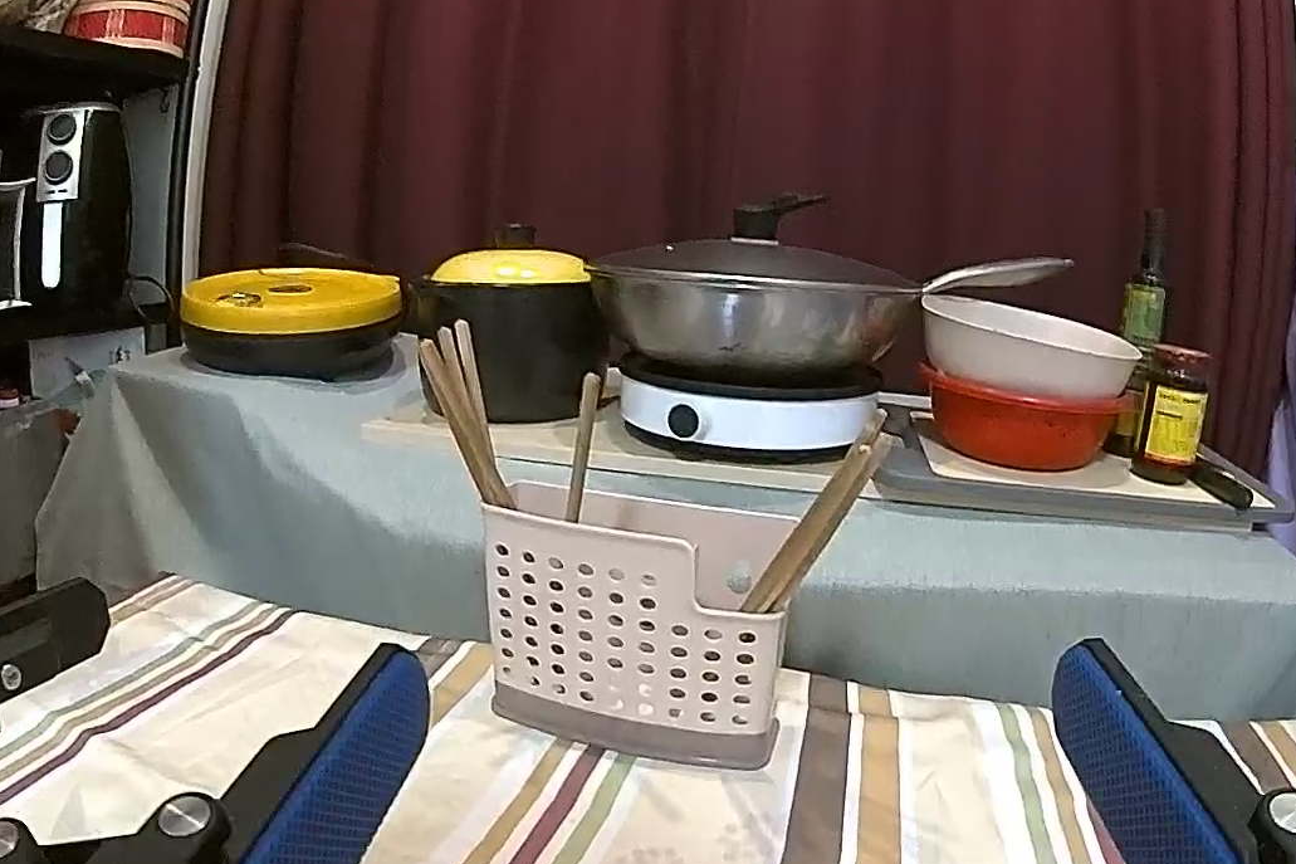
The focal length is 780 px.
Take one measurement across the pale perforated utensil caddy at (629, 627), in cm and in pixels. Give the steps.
Real span: about 15.9 cm
Opposite edges: (613, 749), (646, 499)
Span in pixels = sqrt((646 - 613)^2 + (749 - 499)^2) = 252 px
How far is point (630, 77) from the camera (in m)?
1.054
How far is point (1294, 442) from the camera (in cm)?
78.2
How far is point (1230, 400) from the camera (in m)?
0.843
